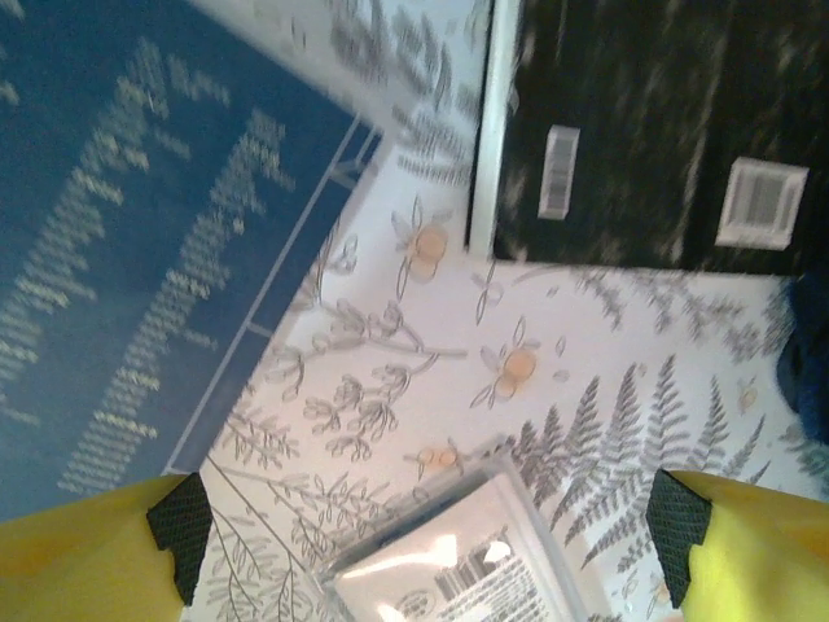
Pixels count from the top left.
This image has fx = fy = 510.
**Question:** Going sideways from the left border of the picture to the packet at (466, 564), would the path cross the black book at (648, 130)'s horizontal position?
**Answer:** No

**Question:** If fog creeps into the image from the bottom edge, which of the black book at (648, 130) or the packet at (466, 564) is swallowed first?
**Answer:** The packet

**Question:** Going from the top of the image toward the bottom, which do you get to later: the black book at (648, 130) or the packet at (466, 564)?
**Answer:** The packet

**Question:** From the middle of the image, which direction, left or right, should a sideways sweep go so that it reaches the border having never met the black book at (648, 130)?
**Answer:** Left

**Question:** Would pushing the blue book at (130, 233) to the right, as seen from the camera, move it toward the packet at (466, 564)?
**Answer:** Yes

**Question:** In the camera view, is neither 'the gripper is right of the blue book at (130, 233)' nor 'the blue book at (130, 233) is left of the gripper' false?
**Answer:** Yes

